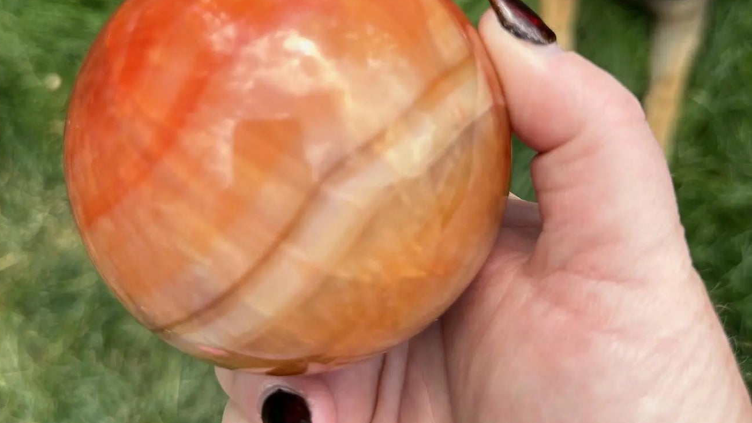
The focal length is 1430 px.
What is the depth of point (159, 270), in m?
0.239
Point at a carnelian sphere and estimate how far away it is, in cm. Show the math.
Position in the image: (288, 153)
Edge pixels: (78, 227), (495, 77)
Apparent span = sqrt((495 - 78)^2 + (227 - 77)^2) = 443 px
Actual span ≈ 7.4 cm
Distance = focal length * actual span / apparent span = 1430 * 7.4 / 443 = 23.9 cm
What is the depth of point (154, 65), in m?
0.238
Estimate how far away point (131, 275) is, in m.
0.242
